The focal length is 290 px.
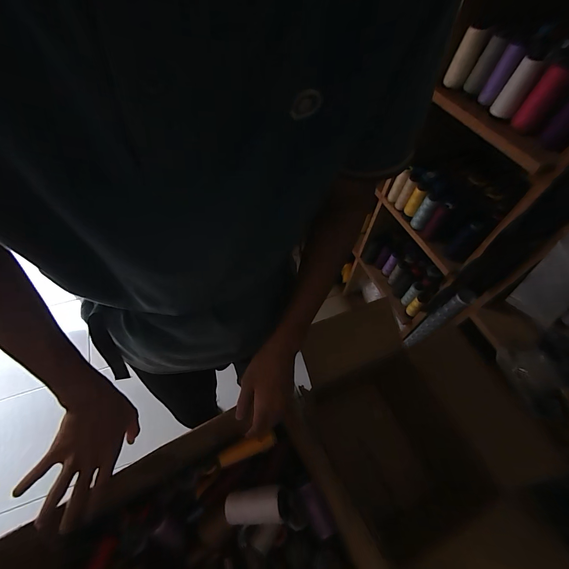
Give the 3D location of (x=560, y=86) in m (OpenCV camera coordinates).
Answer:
(0.470, -0.336, 0.498)

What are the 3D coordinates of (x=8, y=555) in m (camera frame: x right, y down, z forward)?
(-0.359, 0.352, 0.380)

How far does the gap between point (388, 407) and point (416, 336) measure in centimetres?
33.4

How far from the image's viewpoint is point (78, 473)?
1.186 feet

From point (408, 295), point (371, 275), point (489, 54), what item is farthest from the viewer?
point (371, 275)

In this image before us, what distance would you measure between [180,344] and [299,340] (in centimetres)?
16.6

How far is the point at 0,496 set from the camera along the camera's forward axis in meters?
0.983

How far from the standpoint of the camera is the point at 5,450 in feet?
3.434

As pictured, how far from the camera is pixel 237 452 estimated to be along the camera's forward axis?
1.824ft

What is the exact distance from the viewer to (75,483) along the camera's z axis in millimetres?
359

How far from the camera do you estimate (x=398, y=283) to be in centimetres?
104.4

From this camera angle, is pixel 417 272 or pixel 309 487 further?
pixel 417 272

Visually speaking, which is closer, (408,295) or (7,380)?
(408,295)

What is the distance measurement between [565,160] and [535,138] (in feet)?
0.241

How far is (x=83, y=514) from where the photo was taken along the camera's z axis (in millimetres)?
368

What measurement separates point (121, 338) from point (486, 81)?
2.672 feet

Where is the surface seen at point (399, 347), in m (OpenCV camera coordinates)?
(0.306, 0.166, 0.777)

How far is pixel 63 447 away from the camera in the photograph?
13.92 inches

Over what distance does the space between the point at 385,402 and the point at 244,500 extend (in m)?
0.435

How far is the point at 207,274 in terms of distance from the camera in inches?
13.97

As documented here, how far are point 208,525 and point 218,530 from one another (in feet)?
0.082

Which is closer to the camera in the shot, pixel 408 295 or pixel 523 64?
pixel 523 64

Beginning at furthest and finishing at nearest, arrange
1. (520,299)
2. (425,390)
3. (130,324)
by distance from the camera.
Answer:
(425,390) → (520,299) → (130,324)
